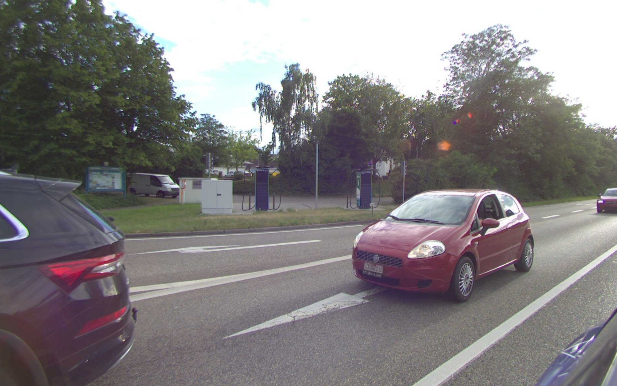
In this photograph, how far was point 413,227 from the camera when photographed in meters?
4.66

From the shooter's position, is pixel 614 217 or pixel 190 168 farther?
pixel 190 168

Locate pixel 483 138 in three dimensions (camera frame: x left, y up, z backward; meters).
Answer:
(-16.63, 4.99, -31.42)

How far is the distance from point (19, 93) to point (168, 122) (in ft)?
24.2

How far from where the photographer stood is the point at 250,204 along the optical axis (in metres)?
22.5

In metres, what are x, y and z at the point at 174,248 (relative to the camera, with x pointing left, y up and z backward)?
(3.31, -1.30, -8.10)

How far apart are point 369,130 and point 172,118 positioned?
24.0 metres

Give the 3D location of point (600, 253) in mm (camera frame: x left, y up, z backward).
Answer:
(-6476, -1286, -7346)

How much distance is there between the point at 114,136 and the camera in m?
20.5

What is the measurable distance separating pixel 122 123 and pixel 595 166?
221 feet

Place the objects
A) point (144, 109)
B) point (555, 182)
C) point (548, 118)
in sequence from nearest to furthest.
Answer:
point (144, 109) < point (548, 118) < point (555, 182)

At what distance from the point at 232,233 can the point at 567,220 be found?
14.3 meters

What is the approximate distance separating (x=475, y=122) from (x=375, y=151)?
34.6 feet

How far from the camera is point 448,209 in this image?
6230 millimetres

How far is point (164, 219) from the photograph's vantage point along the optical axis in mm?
13494

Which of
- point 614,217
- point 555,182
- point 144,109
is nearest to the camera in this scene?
point 614,217

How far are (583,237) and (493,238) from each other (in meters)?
7.10

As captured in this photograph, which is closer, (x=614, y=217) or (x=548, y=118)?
(x=614, y=217)

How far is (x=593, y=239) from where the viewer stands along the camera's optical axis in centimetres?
938

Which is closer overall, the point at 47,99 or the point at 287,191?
the point at 47,99

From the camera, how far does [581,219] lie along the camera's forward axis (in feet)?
49.4

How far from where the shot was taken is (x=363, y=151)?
37504mm

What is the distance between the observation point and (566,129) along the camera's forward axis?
3628cm
